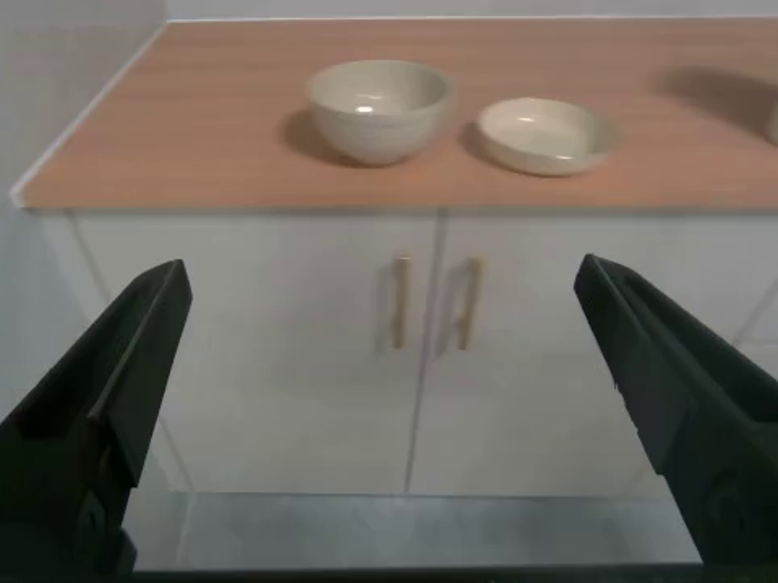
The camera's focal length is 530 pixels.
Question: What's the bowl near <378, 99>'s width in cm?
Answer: 12.0 cm

